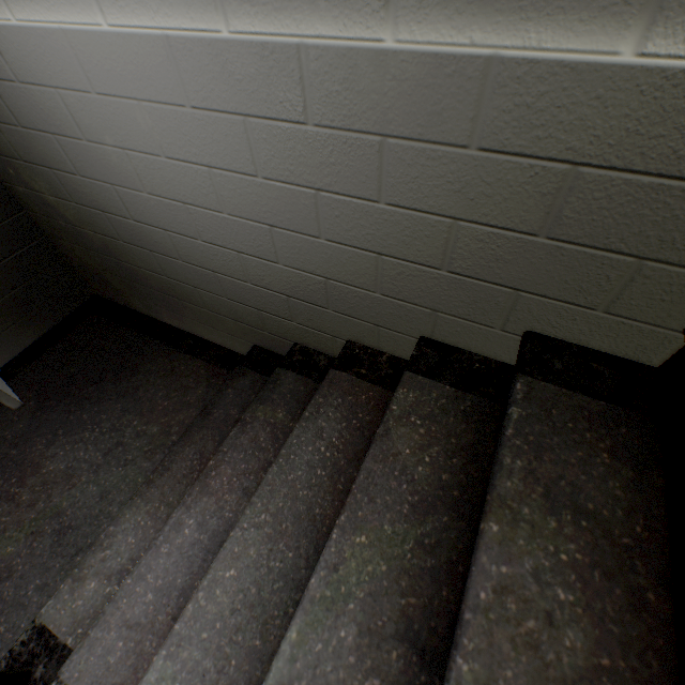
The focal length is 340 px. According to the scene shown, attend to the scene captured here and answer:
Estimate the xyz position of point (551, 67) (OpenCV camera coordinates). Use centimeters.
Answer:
(36, -47, 59)

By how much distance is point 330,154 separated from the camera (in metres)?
0.89

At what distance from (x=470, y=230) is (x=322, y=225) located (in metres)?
0.45

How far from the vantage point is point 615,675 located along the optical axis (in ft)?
1.84

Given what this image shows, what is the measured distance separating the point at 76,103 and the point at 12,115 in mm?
485

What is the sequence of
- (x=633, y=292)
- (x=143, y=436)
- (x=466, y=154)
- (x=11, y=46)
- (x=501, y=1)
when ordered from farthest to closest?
(x=143, y=436)
(x=11, y=46)
(x=633, y=292)
(x=466, y=154)
(x=501, y=1)

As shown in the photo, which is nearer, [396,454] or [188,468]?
[396,454]

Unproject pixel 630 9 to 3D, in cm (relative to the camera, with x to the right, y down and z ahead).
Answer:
(43, -49, 51)

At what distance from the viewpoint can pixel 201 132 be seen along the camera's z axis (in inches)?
40.2

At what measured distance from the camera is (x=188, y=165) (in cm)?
114

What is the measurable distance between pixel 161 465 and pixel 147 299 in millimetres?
1114

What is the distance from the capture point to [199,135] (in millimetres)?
1032

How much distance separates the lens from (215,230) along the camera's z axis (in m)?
1.34

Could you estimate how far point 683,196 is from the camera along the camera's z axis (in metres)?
0.63

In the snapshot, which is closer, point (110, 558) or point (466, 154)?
point (466, 154)

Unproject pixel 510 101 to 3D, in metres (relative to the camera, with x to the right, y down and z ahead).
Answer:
(0.32, -0.46, 0.65)

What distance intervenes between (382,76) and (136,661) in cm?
165

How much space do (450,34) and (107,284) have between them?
242cm

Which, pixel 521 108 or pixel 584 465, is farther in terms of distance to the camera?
pixel 584 465

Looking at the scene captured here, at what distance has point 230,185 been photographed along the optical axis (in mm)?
1126

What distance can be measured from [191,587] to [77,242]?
6.41 feet

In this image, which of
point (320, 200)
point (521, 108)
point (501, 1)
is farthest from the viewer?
point (320, 200)

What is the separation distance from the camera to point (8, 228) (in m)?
1.95
